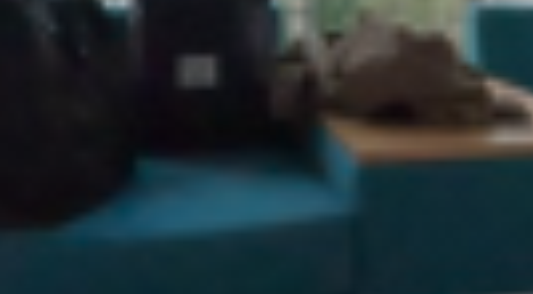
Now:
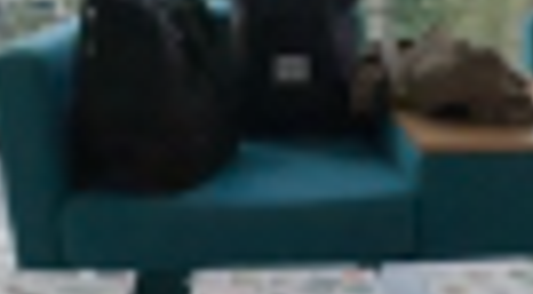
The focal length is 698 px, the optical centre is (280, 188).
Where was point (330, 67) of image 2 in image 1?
[244, 68]
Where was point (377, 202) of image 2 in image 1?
[306, 228]
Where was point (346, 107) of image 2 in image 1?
[264, 113]
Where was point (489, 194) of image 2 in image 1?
[445, 212]
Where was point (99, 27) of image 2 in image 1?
out of view
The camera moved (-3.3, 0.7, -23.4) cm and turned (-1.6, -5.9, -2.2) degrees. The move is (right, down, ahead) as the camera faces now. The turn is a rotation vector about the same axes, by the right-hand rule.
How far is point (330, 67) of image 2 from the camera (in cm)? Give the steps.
Match in image 1: (244, 68)
Lens distortion: small
With the camera's turn undone = (244, 68) rotated by (1.6, 5.9, 2.2) degrees = (321, 48)
Parallax in y = 48 - 67 = -19 px
Pixels from centre = 48 - 188 = -140 px
Depth = (focal length * move down - pixels from centre * move ahead) / parallax = (698 * 0.7 - (-140) * (-23.4)) / (-19) = (488.6 - 3276) / (-19) = -2787.4 / (-19) = 146.7 cm
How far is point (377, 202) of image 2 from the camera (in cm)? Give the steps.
Match in image 1: (306, 228)
Lens distortion: small
With the camera's turn undone = (306, 228) rotated by (1.6, 5.9, 2.2) degrees = (377, 211)
Parallax in y = 211 - 202 = 9 px, too small to triangulate
Depth by eye: about 115.0 cm
